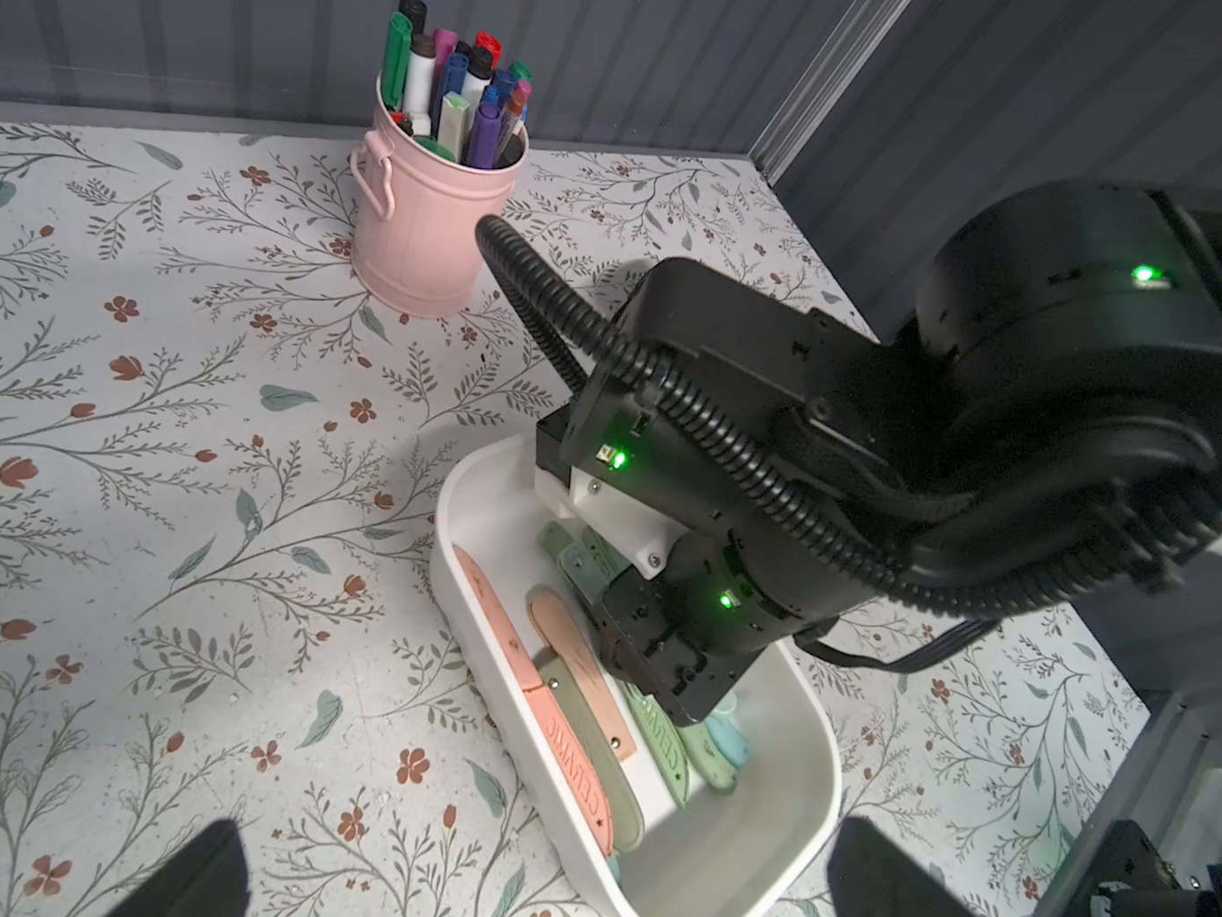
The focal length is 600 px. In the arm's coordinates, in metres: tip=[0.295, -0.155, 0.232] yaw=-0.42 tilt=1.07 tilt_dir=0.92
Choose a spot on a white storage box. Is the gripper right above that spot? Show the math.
White storage box: pixel (722, 855)
Spot straight below the gripper: (350, 882)
Error right in the image ≈ 0.185 m
Error up in the image ≈ 0.012 m
Image right, in the arm's axes = (cos(yaw), sin(yaw)) = (cos(-0.42), sin(-0.42)) = (0.913, -0.408)
Image up, in the arm's axes = (-sin(yaw), cos(yaw)) = (0.408, 0.913)
Move = error right * image right + error up * image up = 0.185 * (0.913, -0.408) + 0.012 * (0.408, 0.913) = (0.174, -0.065) m
New position = tip + move = (0.295, -0.155) + (0.174, -0.065) = (0.469, -0.220) m
Distance to move = sqrt(0.174^2 + (-0.065)^2) = 0.186 m
Lined up (within 0.02 m)? 0.186 >= 0.02, so no
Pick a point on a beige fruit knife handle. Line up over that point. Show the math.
Beige fruit knife handle: pixel (550, 615)
Spot straight below the gripper: (350, 882)
Error right in the image ≈ 0.096 m
Error up in the image ≈ 0.129 m
Image right, in the arm's axes = (cos(yaw), sin(yaw)) = (cos(-0.42), sin(-0.42)) = (0.913, -0.408)
Image up, in the arm's axes = (-sin(yaw), cos(yaw)) = (0.408, 0.913)
Move = error right * image right + error up * image up = 0.096 * (0.913, -0.408) + 0.129 * (0.408, 0.913) = (0.140, 0.079) m
New position = tip + move = (0.295, -0.155) + (0.140, 0.079) = (0.435, -0.076) m
Distance to move = sqrt(0.140^2 + 0.079^2) = 0.161 m
Already lined up (within 0.02 m)? 0.161 >= 0.02, so no
